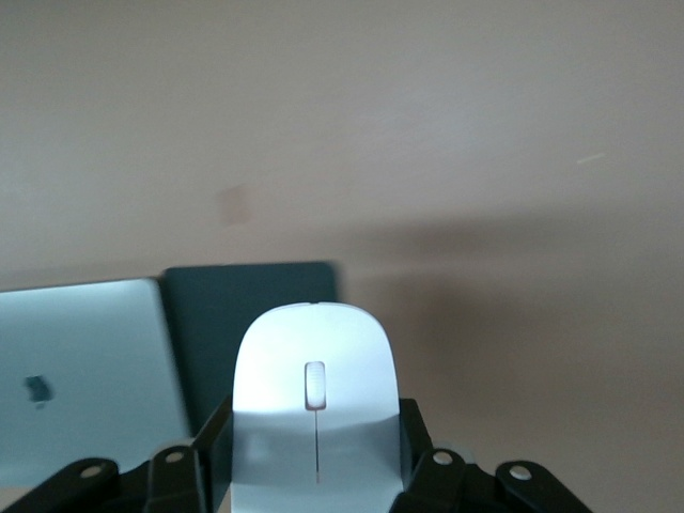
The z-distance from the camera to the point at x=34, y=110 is 13.9 inches.
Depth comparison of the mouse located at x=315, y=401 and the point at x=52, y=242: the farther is the point at x=52, y=242.
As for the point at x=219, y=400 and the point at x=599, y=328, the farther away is the point at x=219, y=400.
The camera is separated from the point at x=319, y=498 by 5.9 inches.
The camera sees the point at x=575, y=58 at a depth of 10.3 inches.
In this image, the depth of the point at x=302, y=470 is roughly 5.9 inches.
